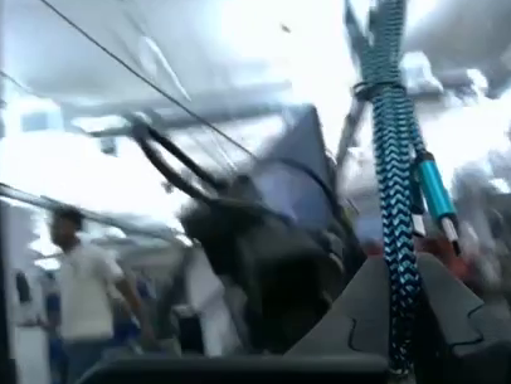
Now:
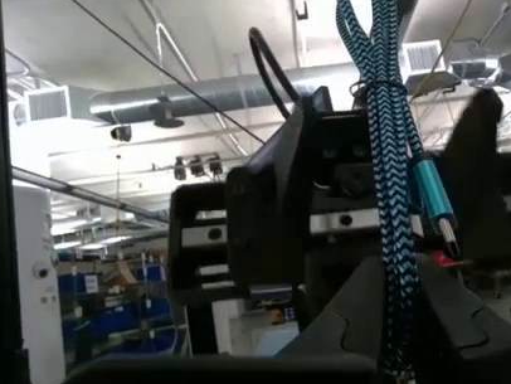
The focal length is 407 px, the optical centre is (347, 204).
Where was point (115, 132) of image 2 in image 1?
[103, 147]
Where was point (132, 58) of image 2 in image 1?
[120, 73]
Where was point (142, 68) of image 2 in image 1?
[130, 81]
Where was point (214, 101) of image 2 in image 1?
[203, 114]
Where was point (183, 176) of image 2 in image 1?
[169, 191]
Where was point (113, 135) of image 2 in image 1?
[101, 150]
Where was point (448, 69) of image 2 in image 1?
[432, 80]
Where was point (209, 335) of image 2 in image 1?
[199, 350]
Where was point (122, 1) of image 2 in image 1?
[109, 16]
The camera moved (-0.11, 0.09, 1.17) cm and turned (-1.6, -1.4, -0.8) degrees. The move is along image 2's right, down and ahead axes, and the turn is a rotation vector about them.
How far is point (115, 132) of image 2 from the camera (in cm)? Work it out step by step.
Match in image 1: (103, 147)
Lens distortion: small
Corrected for the turn = (103, 147) rotated by (1.6, 1.4, 0.8) degrees = (116, 133)
Shift in x = 116 - 115 = 1 px, too small to triangulate
Estimated depth ≈ 379.7 cm
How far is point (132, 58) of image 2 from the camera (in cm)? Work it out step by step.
Match in image 1: (120, 73)
Lens distortion: small
Corrected for the turn = (120, 73) rotated by (1.6, 1.4, 0.8) degrees = (133, 59)
Shift in x = 133 - 132 = 1 px, too small to triangulate
Estimated depth ≈ 325.6 cm
